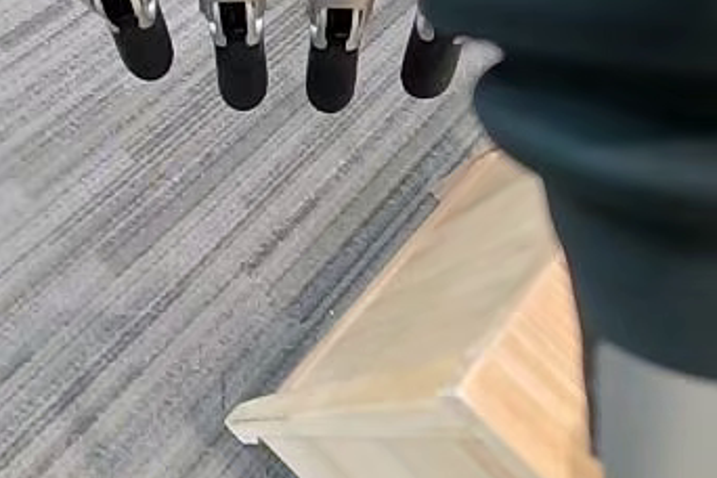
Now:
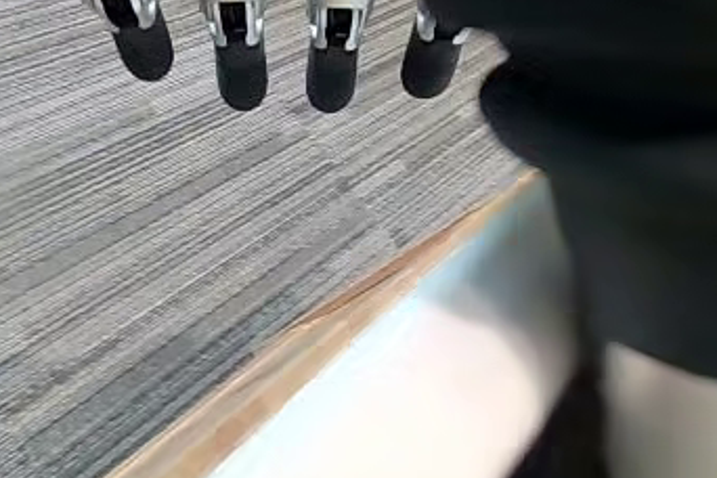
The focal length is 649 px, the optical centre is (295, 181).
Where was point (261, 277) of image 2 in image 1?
[424, 129]
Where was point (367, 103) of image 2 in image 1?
out of view
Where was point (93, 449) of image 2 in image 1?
[325, 283]
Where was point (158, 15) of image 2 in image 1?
on the gripper
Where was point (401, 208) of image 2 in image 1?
hidden
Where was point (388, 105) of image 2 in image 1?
out of view
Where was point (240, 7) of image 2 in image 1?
on the gripper
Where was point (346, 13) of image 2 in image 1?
on the gripper
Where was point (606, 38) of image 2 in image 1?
on the gripper
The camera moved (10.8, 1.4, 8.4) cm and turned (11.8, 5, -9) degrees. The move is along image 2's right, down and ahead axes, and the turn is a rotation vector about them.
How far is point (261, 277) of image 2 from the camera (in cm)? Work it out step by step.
Same point in image 1: (424, 129)
Lens distortion: small
With the camera's turn undone = (424, 129) rotated by (-11.8, -5, 9) degrees = (363, 279)
Parallax in x = 363 - 261 = 102 px
Pixels from centre = 363 - 295 = 68 px
Depth = (focal length * move right - pixels from centre * move ahead) / parallax = (649 * 10.8 - 68 * 8.4) / 102 = (7009.2 - 571.2) / 102 = 6438 / 102 = 63.1 cm
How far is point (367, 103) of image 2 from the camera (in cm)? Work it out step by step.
Same point in image 1: out of view, so can't triangulate
Depth ≈ 78.2 cm
